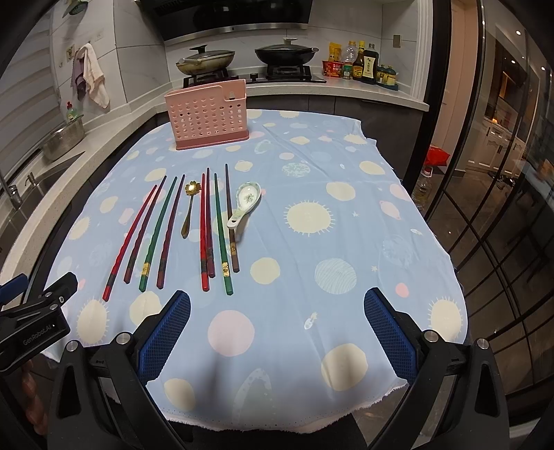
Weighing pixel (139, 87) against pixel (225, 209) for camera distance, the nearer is pixel (225, 209).
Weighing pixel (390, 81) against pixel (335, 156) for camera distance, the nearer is pixel (335, 156).
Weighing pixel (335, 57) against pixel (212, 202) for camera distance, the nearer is pixel (212, 202).
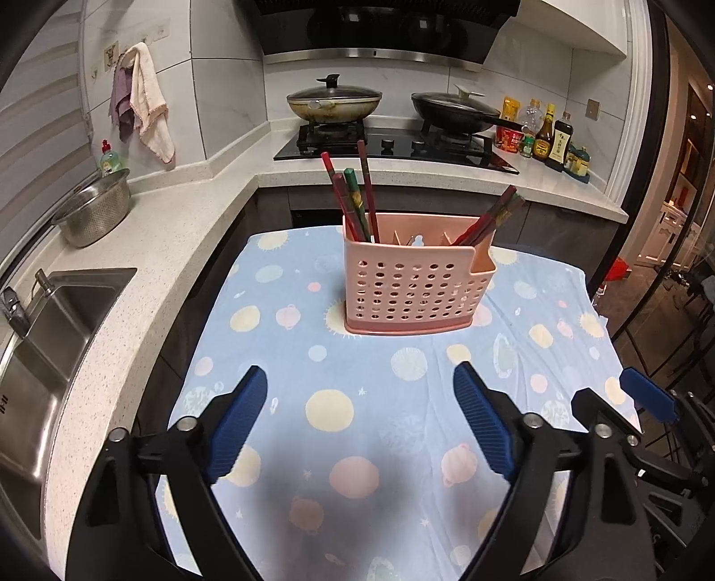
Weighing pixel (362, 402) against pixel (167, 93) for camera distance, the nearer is pixel (362, 402).
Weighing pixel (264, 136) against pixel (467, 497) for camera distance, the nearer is pixel (467, 497).
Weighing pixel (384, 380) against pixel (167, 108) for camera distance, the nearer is pixel (384, 380).
